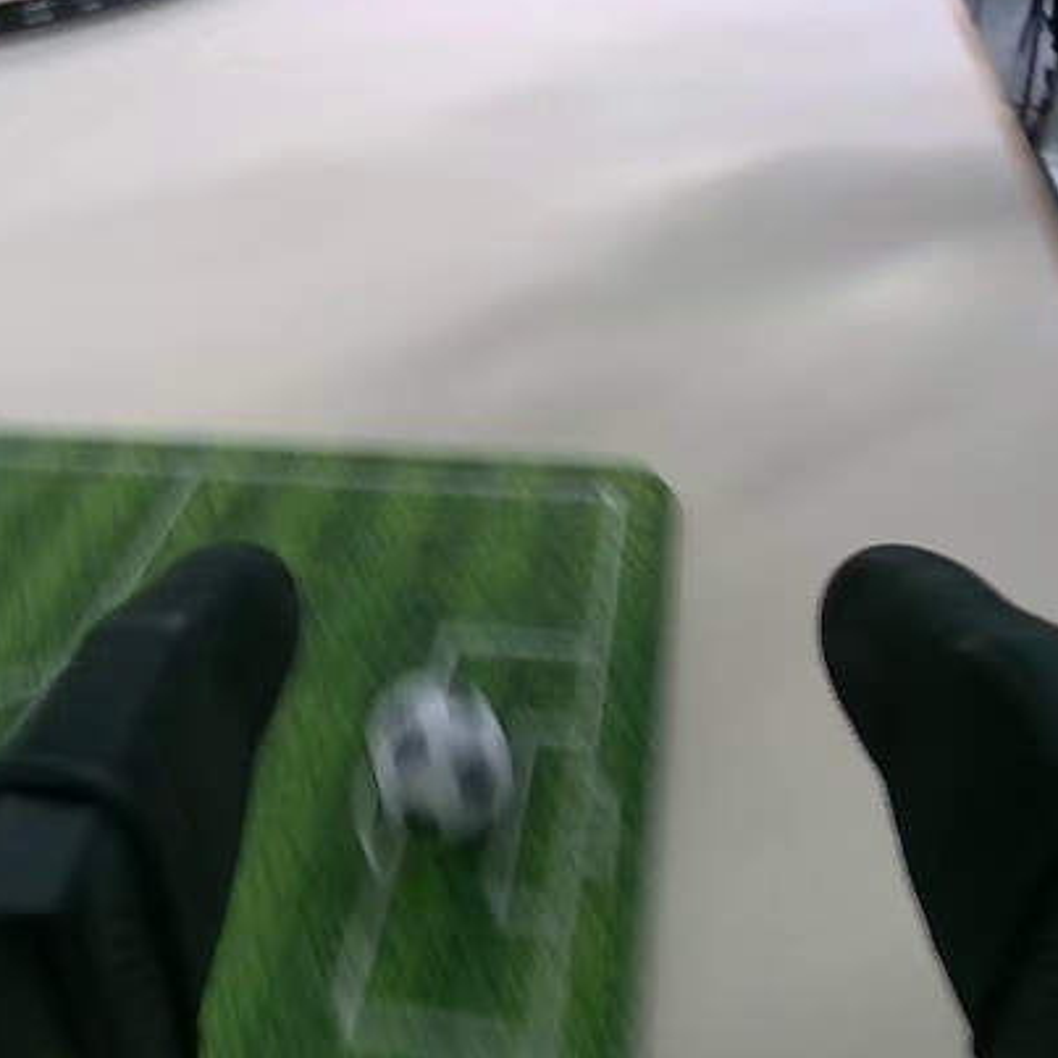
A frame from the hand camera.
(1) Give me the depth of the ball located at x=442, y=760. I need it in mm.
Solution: 171 mm
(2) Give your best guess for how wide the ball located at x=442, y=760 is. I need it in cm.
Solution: 2.3 cm
